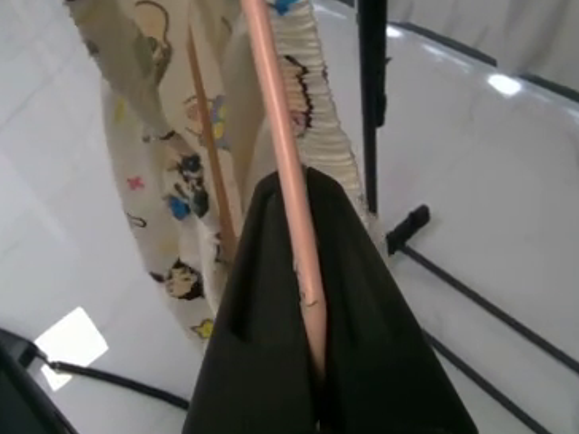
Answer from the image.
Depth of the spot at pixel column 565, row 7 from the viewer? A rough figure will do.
1.4 metres

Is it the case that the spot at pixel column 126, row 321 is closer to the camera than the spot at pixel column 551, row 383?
no

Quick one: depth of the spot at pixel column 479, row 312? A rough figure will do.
1.2 metres

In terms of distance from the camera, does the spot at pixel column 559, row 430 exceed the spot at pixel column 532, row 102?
no

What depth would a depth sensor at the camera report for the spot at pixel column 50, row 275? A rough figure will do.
1.4 metres

